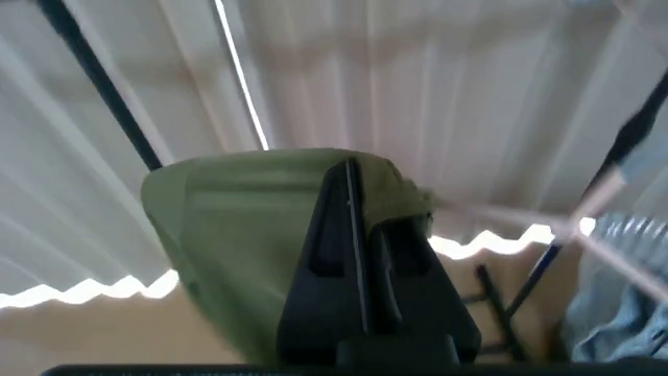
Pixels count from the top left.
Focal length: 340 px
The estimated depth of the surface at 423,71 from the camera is 700 millimeters.
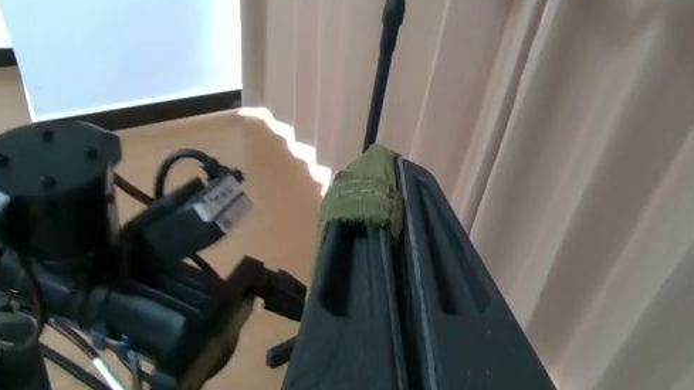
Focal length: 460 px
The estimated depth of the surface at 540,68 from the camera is 754 millimeters.
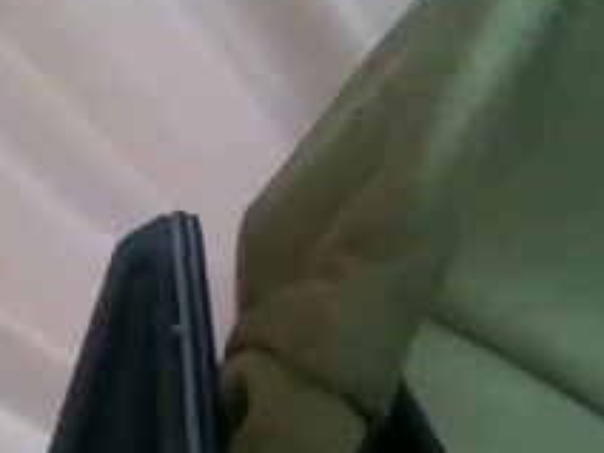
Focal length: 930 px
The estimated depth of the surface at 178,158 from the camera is 921 millimeters.
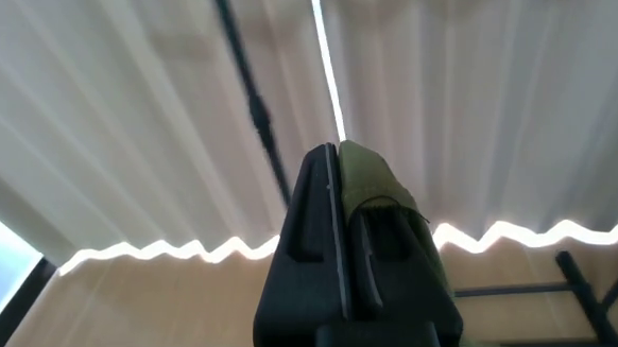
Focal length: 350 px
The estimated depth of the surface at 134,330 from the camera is 1195 millimeters.
